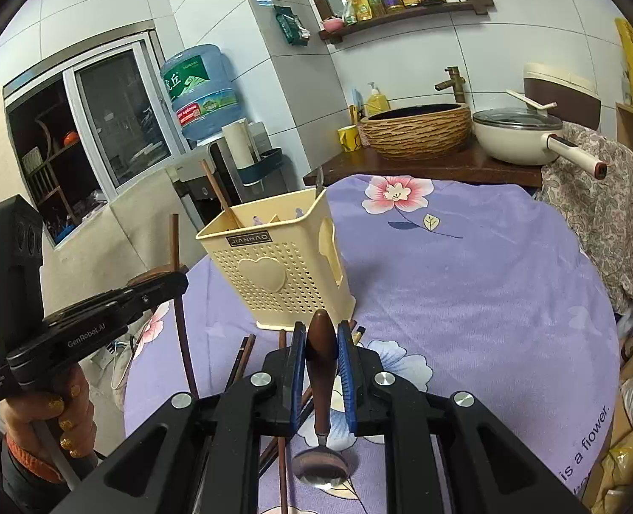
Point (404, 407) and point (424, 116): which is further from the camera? Point (424, 116)
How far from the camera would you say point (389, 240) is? Approximately 418 millimeters
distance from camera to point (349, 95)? Approximately 1062 millimeters
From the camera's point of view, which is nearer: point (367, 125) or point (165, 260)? Point (367, 125)
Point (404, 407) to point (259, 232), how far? Approximately 201 millimeters
